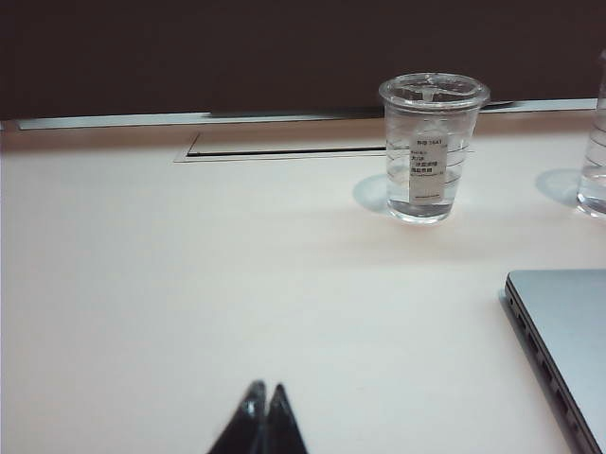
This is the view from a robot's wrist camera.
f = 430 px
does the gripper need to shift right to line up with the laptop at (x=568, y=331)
Yes
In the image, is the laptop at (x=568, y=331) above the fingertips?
Yes.
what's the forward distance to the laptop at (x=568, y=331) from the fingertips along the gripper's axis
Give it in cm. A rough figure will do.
15 cm from the fingertips.
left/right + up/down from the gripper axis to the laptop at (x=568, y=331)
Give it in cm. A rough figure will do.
Move the gripper 17 cm to the right and 11 cm down.
